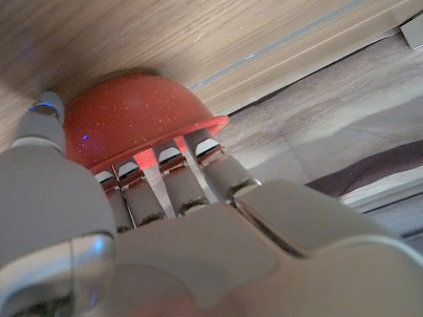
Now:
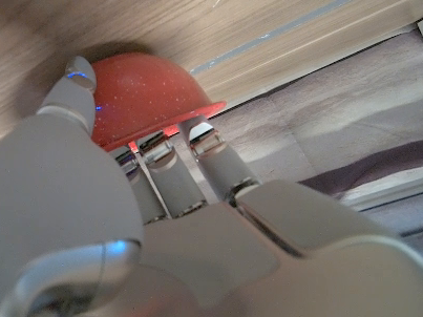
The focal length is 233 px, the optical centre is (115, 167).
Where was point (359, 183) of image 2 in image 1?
[353, 187]
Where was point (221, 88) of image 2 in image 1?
[215, 100]
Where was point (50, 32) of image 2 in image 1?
[35, 82]
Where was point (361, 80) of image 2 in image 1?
[349, 85]
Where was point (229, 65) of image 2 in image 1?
[217, 83]
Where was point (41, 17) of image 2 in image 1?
[24, 72]
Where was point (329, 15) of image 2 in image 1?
[311, 32]
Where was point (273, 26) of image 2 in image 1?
[257, 48]
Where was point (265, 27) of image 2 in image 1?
[248, 50]
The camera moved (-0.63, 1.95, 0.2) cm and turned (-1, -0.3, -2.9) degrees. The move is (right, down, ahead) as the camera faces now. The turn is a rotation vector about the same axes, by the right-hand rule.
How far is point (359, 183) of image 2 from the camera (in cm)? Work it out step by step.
Same point in image 1: (353, 187)
Lens distortion: small
With the camera's turn undone = (353, 187) rotated by (1, 0.3, 2.9) degrees = (354, 195)
Parallax in y = 195 - 183 = 12 px
Pixels from centre = 195 - 167 = 28 px
Depth = (focal length * move down - pixels from centre * move ahead) / parallax = (233 * 1.95 - 28 * 0.2) / 12 = (454.35 - 5.6) / 12 = 448.75 / 12 = 37.4 cm
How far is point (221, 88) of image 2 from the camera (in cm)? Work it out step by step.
Same point in image 1: (215, 100)
Lens distortion: small, but non-square pixels can throw off triangulation
Depth by eye ≈ 36.1 cm
